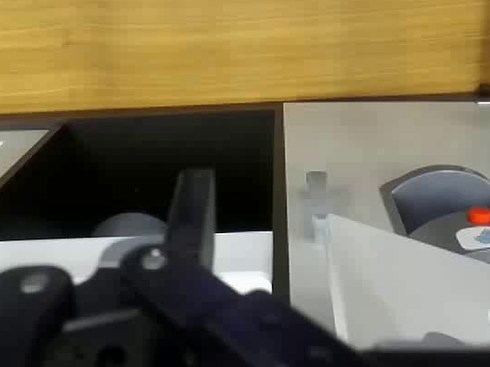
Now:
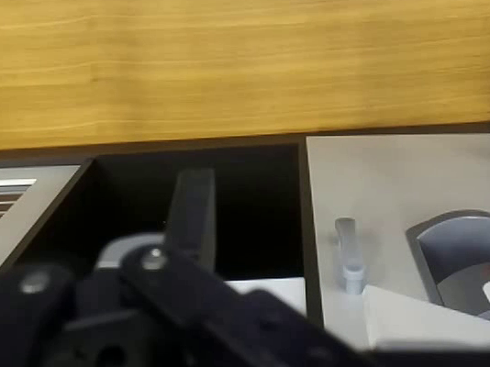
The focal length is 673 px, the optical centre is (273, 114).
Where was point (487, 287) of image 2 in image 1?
[460, 234]
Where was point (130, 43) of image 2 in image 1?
[104, 6]
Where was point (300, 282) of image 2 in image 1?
[268, 235]
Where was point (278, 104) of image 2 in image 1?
[256, 71]
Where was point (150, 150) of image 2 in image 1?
[122, 116]
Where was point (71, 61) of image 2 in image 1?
[42, 23]
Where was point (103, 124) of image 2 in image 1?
[75, 90]
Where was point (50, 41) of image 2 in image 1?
[20, 2]
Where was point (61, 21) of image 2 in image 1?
out of view
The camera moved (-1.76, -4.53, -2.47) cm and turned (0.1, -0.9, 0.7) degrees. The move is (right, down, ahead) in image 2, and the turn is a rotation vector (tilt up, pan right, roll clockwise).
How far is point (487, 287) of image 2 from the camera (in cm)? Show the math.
Match in image 1: (460, 234)
Lens distortion: small
With the camera's turn undone = (460, 234) rotated by (-0.1, 0.9, -0.7) degrees = (473, 233)
Shift in y = 233 - 287 = -54 px
Pixels from centre = 233 - 114 = 119 px
Depth = (focal length · move down - pixels from centre · move ahead) / shift = (673 · (-4.53) - 119 · (-2.47)) / (-54) = (-3048.69 - (-293.93)) / (-54) = -2754.76 / (-54) = 51.0 cm
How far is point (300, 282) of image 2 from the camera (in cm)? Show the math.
Match in image 1: (268, 235)
Lens distortion: small
With the camera's turn undone = (268, 235) rotated by (-0.1, 0.9, -0.7) degrees = (280, 236)
Shift in y = 236 - 282 = -46 px
Pixels from centre = 236 - 114 = 122 px
Depth = (focal length · move down - pixels from centre · move ahead) / shift = (673 · (-4.53) - 122 · (-2.47)) / (-46) = (-3048.69 - (-301.34)) / (-46) = -2747.35 / (-46) = 59.7 cm
